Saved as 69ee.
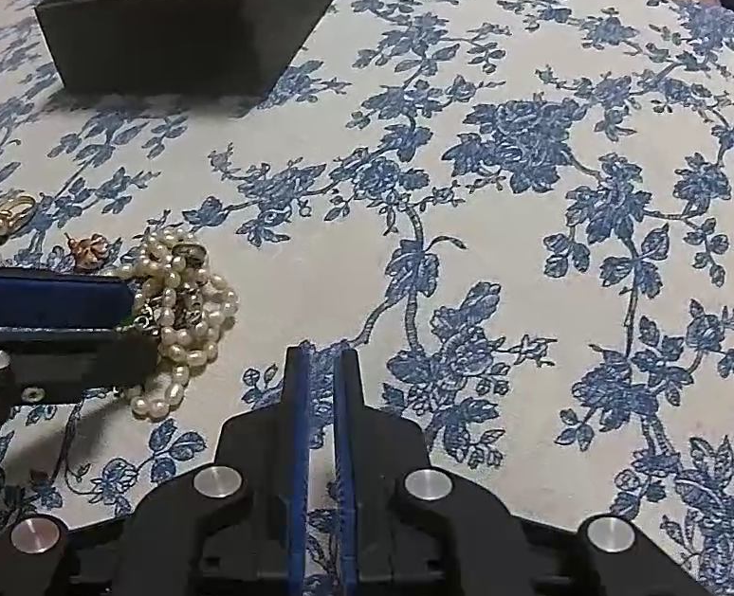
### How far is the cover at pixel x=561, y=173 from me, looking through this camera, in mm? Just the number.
211

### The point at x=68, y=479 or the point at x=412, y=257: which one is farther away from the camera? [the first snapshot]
point at x=412, y=257

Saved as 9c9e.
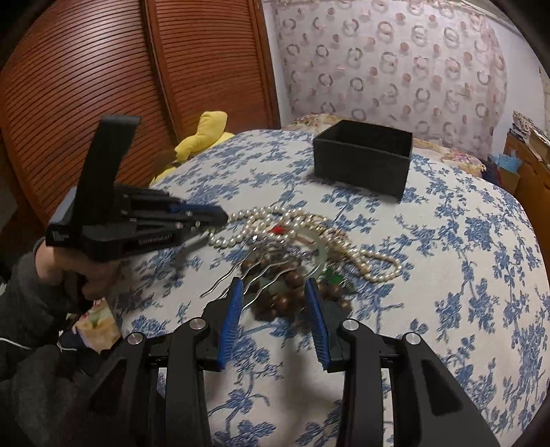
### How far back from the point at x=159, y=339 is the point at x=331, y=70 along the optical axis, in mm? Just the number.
1512

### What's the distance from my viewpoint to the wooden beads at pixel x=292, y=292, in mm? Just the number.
147

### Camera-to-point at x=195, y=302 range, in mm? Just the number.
169

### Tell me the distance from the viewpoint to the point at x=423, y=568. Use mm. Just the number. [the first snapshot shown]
74

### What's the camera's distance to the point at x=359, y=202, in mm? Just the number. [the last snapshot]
239

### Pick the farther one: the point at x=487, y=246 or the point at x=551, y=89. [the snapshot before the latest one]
point at x=551, y=89

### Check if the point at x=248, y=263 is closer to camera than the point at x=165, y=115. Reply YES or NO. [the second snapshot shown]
YES

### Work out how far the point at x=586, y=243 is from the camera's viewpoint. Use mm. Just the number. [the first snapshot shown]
188

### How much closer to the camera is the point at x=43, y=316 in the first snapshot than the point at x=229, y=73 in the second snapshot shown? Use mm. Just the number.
736

